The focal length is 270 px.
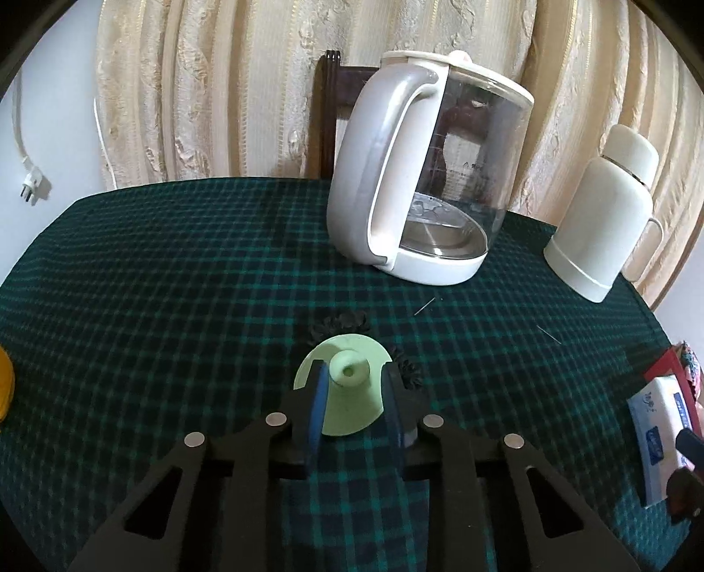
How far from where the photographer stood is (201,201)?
28.4 cm

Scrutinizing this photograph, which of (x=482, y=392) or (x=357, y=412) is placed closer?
(x=357, y=412)

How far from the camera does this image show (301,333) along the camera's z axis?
17.3 centimetres

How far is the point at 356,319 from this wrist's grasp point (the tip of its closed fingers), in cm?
6.1

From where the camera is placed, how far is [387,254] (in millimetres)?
200

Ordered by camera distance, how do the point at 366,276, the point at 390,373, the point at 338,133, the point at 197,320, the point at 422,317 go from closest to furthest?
1. the point at 390,373
2. the point at 197,320
3. the point at 422,317
4. the point at 366,276
5. the point at 338,133

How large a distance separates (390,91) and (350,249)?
0.310 ft

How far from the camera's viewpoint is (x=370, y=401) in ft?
0.427

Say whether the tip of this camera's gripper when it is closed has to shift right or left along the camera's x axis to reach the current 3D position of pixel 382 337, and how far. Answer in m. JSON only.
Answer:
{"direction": "right", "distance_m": 0.020}

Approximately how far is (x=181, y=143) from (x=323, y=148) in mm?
270

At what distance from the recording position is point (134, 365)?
0.422ft

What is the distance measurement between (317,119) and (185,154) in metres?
0.253

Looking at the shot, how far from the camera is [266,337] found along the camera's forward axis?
0.544 ft

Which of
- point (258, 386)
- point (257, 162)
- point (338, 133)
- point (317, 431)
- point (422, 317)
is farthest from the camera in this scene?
point (338, 133)

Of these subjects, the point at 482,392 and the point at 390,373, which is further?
the point at 482,392

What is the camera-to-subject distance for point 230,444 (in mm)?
67

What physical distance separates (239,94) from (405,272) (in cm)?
40.5

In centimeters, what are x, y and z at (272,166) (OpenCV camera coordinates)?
(-13.7, -22.4, 40.6)

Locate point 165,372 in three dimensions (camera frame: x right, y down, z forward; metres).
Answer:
(-0.115, 0.045, 0.133)

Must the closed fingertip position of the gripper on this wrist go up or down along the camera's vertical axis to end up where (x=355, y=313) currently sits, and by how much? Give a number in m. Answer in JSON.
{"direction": "up", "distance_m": 0.024}

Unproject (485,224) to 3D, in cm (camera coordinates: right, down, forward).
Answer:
(11.4, -6.4, 20.9)

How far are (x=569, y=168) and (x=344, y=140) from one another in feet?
2.335

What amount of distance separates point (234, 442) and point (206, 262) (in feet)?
0.602

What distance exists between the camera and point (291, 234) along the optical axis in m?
0.253

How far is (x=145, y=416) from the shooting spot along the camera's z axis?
10.9cm

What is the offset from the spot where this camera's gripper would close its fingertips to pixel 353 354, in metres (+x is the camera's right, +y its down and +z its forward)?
(0.000, -0.006, 0.007)
